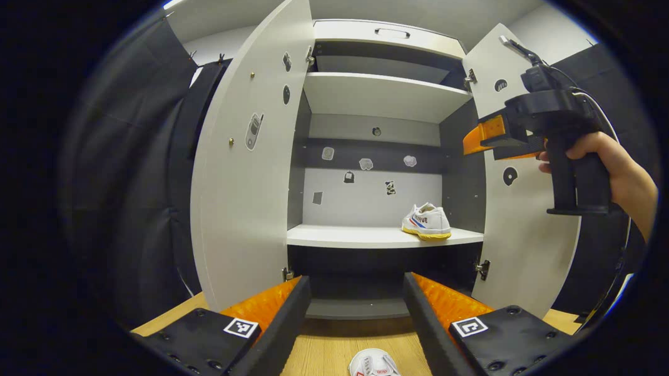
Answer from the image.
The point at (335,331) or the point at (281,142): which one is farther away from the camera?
point at (335,331)
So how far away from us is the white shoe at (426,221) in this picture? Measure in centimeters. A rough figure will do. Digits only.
38
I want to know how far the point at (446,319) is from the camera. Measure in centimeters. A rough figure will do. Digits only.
7
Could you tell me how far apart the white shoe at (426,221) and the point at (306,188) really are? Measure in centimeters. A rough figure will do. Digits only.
44
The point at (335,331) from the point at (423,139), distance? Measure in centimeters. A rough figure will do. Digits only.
80
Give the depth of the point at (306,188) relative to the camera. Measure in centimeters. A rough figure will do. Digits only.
70
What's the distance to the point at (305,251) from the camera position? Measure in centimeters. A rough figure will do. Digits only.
65
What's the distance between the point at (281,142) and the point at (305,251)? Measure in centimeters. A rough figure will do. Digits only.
45
